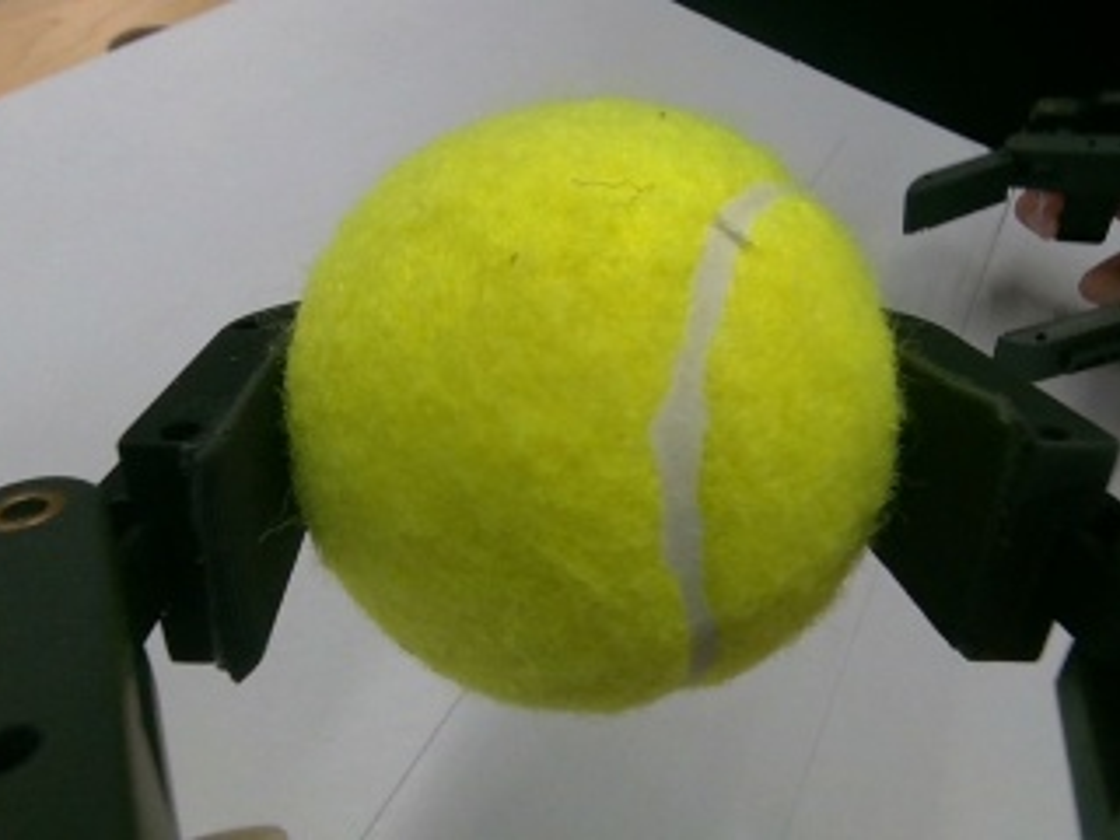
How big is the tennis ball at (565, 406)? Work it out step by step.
Physical size ≈ 5.4 cm
Endpoints: (288, 406), (897, 406)
Apparent size = 897 - 288 = 609 px
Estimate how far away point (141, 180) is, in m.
0.304
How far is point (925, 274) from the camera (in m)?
0.364
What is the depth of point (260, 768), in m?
0.189
